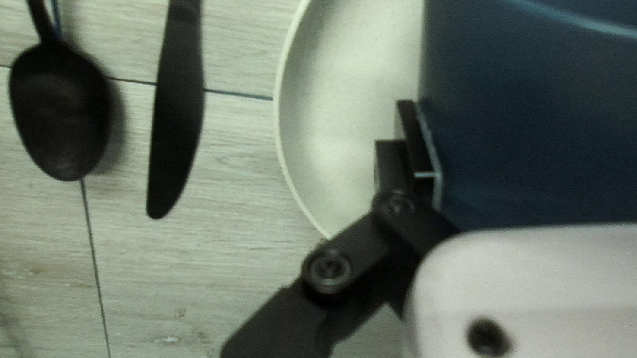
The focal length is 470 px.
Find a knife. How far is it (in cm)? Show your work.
Pixel: (180, 83)
Endpoints: (160, 52), (201, 56)
Size in the image = sqrt((201 - 160)^2 + (56 - 52)^2) = 41 px
Real size: about 1.7 cm
Depth = focal length * real size / size in the image = 470 * 1.7 / 41 = 19.5 cm
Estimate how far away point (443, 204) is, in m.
0.14
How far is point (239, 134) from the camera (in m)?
0.23
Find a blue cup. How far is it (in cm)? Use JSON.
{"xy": [595, 55], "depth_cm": 8.6}
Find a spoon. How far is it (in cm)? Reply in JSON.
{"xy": [59, 94], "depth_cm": 19.3}
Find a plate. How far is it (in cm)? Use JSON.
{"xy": [347, 70], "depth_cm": 20.6}
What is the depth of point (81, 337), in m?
0.32
